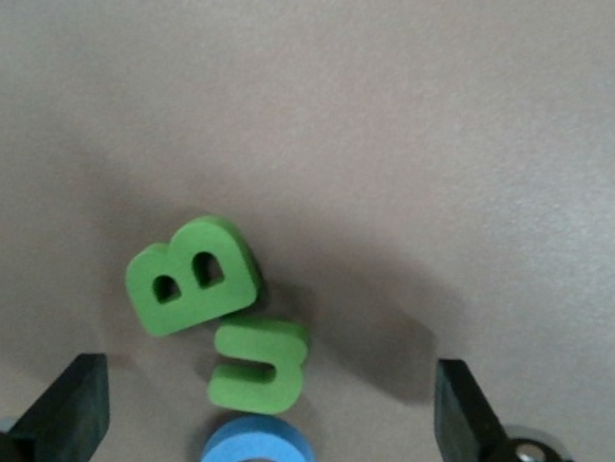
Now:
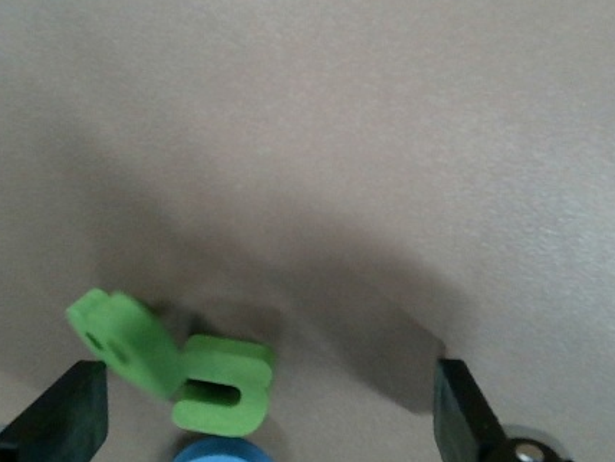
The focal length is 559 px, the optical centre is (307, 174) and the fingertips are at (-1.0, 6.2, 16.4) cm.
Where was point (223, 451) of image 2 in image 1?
[259, 428]
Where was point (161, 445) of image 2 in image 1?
[196, 424]
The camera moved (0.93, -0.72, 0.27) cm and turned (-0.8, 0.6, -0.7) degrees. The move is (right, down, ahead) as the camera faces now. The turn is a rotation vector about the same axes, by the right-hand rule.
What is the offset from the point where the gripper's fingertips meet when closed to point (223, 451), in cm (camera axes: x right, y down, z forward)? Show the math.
In image 1: (259, 428)
Lens distortion: small
With the camera's turn undone = (259, 428) rotated by (0.8, -0.6, 0.7) degrees = (250, 418)
Disparity in y = 418 - 451 = -33 px
Pixels from centre = 418 - 174 = 244 px
Depth = (focal length × move down - pixels from centre × move ahead) / disparity = (559 × (-0.72) - 244 × 0.27) / (-33) = (-402.48 - 65.88) / (-33) = -468.36 / (-33) = 14.2 cm
Right of the camera = (x - centre x) × depth / focal length = (223 - 307) × 14.2 / 559 = -2.1 cm
Down from the camera = (y - centre y) × depth / focal length = (451 - 174) × 14.2 / 559 = 7.0 cm
From the fingertips = (right, down, depth) - fingertips = (-2.1, 7.0, 14.2) - (-1.0, 6.2, 16.4) = (-1.1, 0.8, -2.2) cm
Between the fingers? yes
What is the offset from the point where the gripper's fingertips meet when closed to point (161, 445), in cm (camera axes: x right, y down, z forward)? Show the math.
In image 1: (196, 424)
Lens distortion: small
With the camera's turn undone = (196, 424) rotated by (0.8, -0.6, 0.7) degrees = (188, 414)
Disparity in y = 414 - 445 = -31 px
Pixels from centre = 414 - 174 = 240 px
Depth = (focal length × move down - pixels from centre × move ahead) / disparity = (559 × (-0.72) - 240 × 0.27) / (-31) = (-402.48 - 64.8) / (-31) = -467.28 / (-31) = 15.1 cm
Right of the camera = (x - centre x) × depth / focal length = (161 - 307) × 15.1 / 559 = -3.9 cm
Down from the camera = (y - centre y) × depth / focal length = (445 - 174) × 15.1 / 559 = 7.3 cm
From the fingertips = (right, down, depth) - fingertips = (-3.9, 7.3, 15.1) - (-1.0, 6.2, 16.4) = (-2.9, 1.1, -1.3) cm
Between the fingers? maybe
